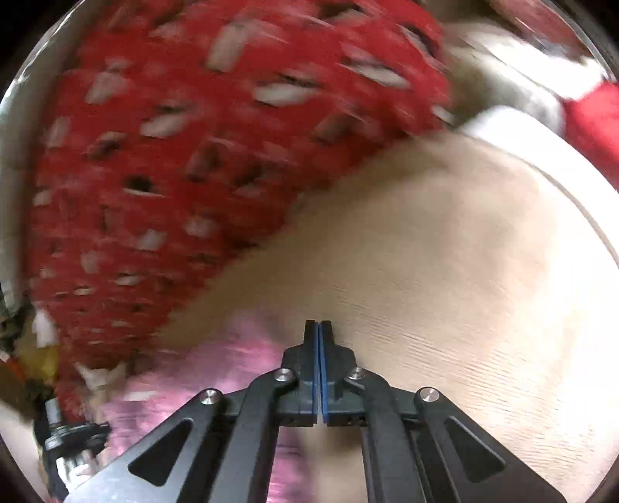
what is distance between the spot at pixel (303, 70) and the red skunk-print fabric located at (194, 155)
No need to be exact.

10 cm.

Is the red skunk-print fabric located at (194, 155) out past 20 cm from the camera?

No.

The spot at pixel (229, 107) is how far from the camera? No need to be exact.

13 cm.

